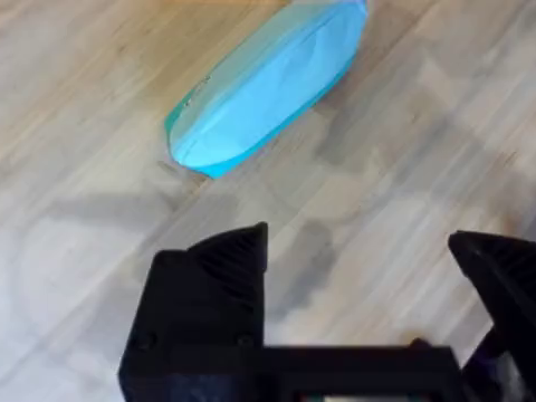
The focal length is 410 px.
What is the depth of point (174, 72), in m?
0.41
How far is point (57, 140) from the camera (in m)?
0.37
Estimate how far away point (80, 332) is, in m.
0.36
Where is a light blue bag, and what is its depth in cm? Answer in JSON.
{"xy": [269, 79], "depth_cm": 34.1}
